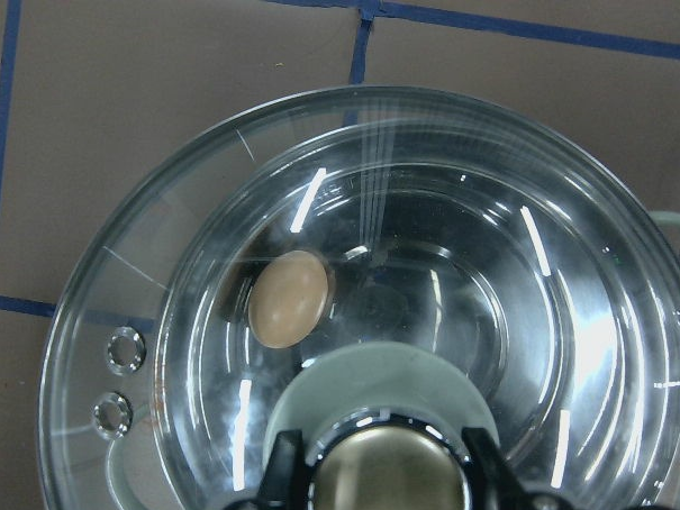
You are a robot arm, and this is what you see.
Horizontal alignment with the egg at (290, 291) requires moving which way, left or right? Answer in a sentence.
For alignment with the egg at (290, 291), the direction of travel is left.
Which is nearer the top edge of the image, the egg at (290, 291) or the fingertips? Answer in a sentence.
The egg at (290, 291) is nearer the top of the image than the fingertips.
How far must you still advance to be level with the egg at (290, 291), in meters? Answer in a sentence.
Moving straight along its axis, the tool tip reaches the level of the egg at (290, 291) after 0.120 meters.
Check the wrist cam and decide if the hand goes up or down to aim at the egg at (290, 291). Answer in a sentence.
For the fingers to point right at the egg at (290, 291), the wrist-cam view says move up.
